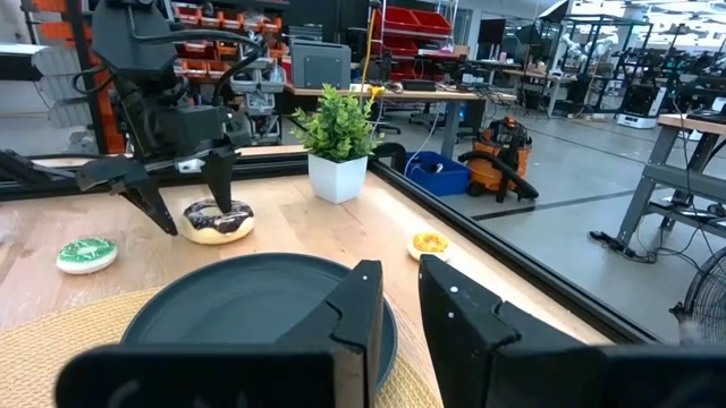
The TCP reaches the black plate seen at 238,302 after a tool-frame translation of 5in to the left, 5in down and 7in forward.
Measured against the claw, the donut seen at 210,227 lies left.
Measured along the approach axis, the fingertips are short of the donut seen at 210,227 by 11in.
